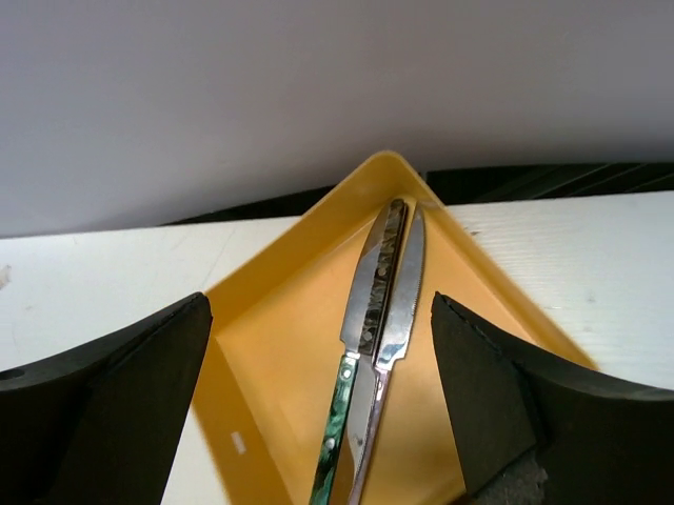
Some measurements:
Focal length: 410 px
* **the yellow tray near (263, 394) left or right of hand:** Left.
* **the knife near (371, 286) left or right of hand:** Right.
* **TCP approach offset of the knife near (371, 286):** 9 cm.
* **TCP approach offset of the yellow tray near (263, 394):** 3 cm.
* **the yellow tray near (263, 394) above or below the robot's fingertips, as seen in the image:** Below.
